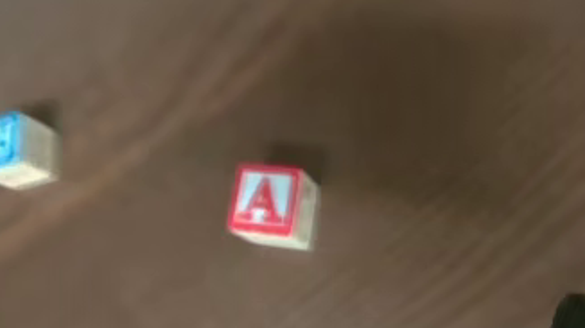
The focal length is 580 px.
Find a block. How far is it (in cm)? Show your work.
Pixel: (277, 192)
Edge pixels: (232, 201), (317, 211)
Size in pixels = sqrt((317 - 232)^2 + (211 - 201)^2) = 86 px
True size: about 3.8 cm
Depth = focal length * true size / size in pixels = 580 * 3.8 / 86 = 25.6 cm
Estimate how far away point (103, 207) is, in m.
0.308
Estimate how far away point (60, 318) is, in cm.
29.3
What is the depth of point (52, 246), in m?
0.309
